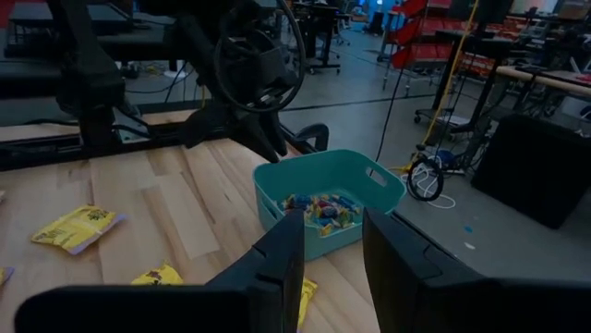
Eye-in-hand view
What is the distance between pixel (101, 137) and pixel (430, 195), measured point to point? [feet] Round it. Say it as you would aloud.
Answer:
Seven feet.
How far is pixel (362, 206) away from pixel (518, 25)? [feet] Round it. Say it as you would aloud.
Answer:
Sixteen feet.
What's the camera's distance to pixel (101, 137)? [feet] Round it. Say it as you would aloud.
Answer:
Two feet.
